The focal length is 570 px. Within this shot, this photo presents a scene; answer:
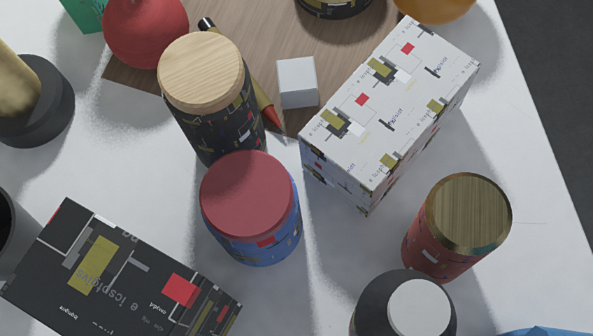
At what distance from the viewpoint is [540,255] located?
0.470m

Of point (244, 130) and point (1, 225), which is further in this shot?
point (1, 225)

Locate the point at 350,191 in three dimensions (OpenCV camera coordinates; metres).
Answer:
(0.043, 0.018, 0.453)

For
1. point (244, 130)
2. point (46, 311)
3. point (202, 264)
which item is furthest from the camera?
point (202, 264)

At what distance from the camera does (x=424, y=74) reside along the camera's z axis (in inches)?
17.43

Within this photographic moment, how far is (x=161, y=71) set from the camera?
38.7 centimetres

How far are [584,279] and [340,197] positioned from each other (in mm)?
207

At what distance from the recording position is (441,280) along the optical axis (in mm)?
437

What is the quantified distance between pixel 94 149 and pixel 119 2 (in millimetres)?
133

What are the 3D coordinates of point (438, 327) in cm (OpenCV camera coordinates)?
(7.0, 7.8, 28.2)

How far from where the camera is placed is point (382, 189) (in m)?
0.447

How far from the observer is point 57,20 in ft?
1.876

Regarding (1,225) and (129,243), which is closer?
(129,243)

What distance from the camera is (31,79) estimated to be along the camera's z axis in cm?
49.0

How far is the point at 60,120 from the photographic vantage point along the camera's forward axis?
51.5cm

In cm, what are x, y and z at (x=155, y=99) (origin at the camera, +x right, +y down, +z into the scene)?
(-13.2, -6.4, 53.7)

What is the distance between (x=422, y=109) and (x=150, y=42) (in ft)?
0.773

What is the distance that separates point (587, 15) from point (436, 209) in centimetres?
147.7

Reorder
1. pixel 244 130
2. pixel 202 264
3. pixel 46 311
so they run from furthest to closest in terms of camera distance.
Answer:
pixel 202 264 > pixel 244 130 > pixel 46 311

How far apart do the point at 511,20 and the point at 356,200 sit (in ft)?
4.308

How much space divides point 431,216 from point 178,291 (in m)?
0.156

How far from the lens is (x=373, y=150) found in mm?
424

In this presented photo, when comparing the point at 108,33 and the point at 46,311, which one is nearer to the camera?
the point at 46,311
